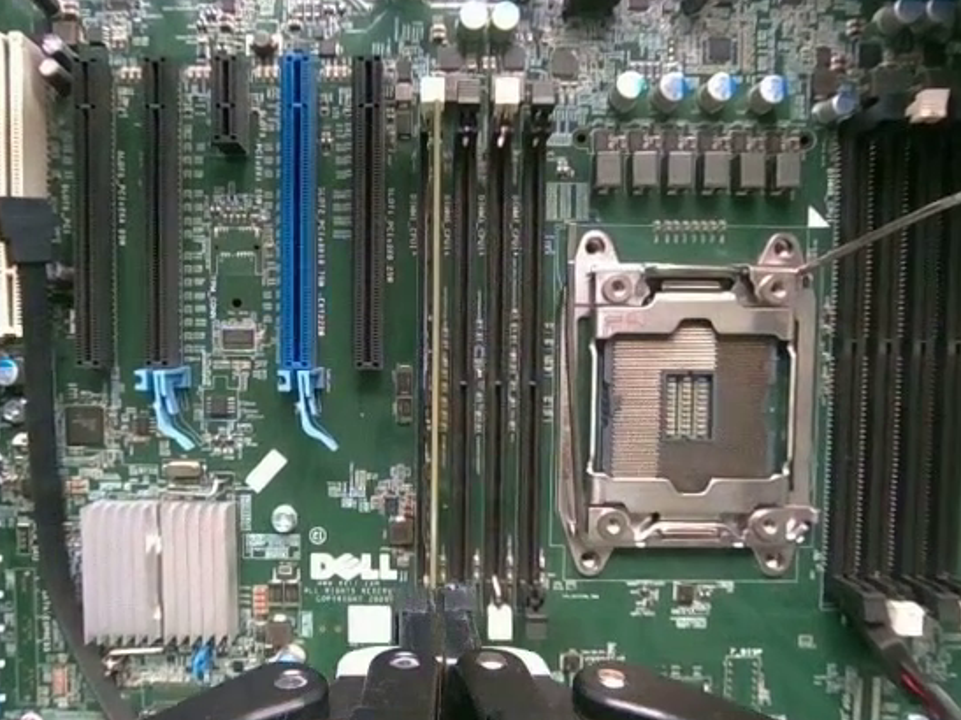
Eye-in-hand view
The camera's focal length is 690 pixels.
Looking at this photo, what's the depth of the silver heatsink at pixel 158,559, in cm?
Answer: 20.5cm
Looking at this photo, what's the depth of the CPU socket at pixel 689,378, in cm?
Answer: 20.5cm
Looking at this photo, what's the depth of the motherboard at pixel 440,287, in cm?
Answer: 20.5cm
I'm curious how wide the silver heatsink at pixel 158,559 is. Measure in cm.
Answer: 4.5cm
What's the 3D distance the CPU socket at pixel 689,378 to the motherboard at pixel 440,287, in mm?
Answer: 79mm
